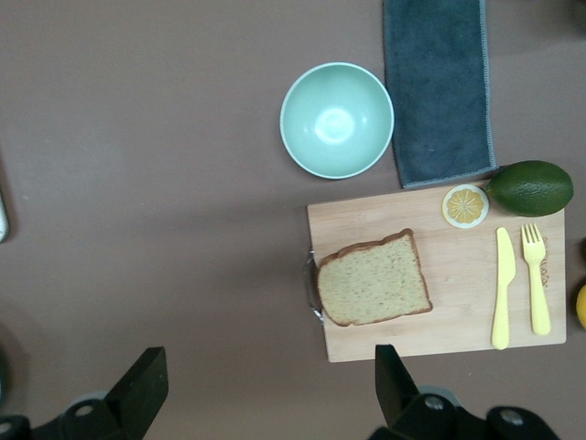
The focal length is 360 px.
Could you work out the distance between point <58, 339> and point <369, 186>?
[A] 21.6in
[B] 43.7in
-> [A] 21.6in
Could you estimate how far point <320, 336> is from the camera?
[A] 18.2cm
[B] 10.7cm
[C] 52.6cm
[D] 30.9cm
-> [C] 52.6cm
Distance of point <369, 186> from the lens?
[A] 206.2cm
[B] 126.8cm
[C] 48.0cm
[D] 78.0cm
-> [C] 48.0cm
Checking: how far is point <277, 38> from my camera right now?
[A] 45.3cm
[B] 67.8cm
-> [A] 45.3cm
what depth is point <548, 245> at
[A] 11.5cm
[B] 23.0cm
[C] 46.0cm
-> [C] 46.0cm
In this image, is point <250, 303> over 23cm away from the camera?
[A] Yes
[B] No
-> [A] Yes
